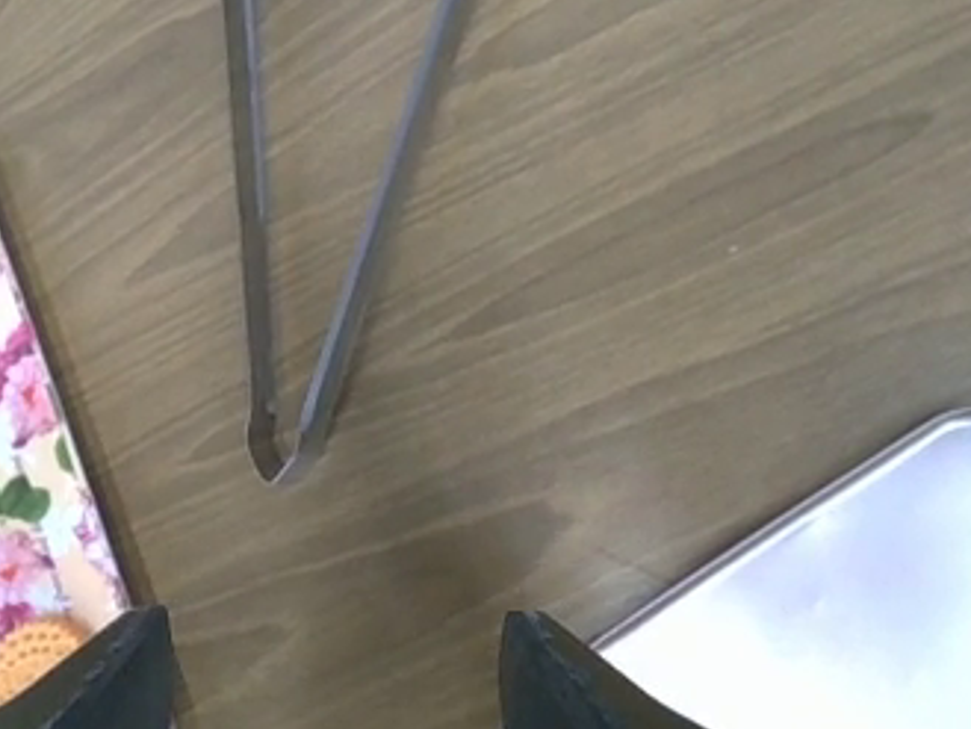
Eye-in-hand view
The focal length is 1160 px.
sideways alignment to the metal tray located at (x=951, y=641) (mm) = 180 to the right
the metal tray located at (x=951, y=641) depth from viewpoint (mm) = 331
